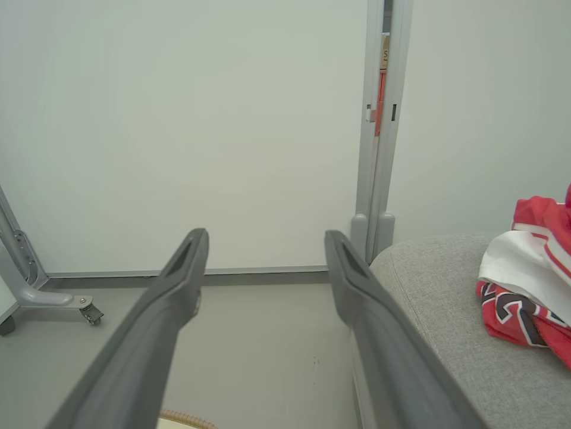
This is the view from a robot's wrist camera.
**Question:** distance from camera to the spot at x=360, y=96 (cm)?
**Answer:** Close to 64.9 cm.

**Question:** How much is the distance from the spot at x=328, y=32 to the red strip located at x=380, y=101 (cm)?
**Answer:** Looks like 18.4 cm.

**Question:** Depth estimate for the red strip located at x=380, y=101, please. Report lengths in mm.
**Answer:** 661 mm or so.

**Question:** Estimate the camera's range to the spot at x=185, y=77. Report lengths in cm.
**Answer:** Roughly 61.3 cm from the viewpoint.

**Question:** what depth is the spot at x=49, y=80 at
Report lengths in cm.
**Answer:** 59.6 cm, roughly.

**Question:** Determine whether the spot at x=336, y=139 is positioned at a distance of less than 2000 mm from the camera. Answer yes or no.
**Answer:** yes

